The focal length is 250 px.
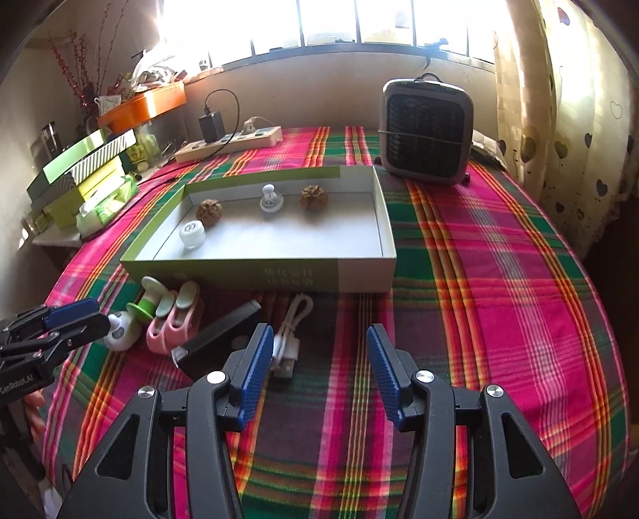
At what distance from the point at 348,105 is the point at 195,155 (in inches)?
15.26

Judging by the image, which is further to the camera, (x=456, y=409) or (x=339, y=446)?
(x=339, y=446)

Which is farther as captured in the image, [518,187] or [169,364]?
[518,187]

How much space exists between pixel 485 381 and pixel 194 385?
0.159 meters

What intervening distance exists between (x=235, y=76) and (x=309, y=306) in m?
0.672

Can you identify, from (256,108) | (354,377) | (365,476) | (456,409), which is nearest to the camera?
(456,409)

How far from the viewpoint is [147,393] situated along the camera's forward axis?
0.203 feet

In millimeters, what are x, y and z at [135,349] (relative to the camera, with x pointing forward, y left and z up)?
(154, 151, -68)

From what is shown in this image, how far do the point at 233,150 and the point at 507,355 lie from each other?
0.539 m

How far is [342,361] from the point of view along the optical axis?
143 mm

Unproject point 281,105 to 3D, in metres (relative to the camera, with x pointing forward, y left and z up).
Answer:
(0.542, 0.096, 0.429)

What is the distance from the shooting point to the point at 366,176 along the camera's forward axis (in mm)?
255

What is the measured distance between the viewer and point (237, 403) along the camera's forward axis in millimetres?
69

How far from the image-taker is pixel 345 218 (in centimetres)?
23.8

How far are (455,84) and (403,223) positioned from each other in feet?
1.666

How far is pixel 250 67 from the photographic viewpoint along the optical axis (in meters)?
0.472

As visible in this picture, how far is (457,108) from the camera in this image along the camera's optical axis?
0.643 feet

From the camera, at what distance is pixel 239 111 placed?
1.843 ft

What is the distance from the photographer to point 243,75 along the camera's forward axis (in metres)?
0.488

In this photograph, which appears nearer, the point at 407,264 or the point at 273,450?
the point at 273,450

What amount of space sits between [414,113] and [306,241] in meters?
0.195

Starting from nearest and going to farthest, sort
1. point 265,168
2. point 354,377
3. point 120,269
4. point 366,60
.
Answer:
1. point 354,377
2. point 120,269
3. point 265,168
4. point 366,60

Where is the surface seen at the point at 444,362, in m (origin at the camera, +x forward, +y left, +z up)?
(0.132, -0.080, -0.060)
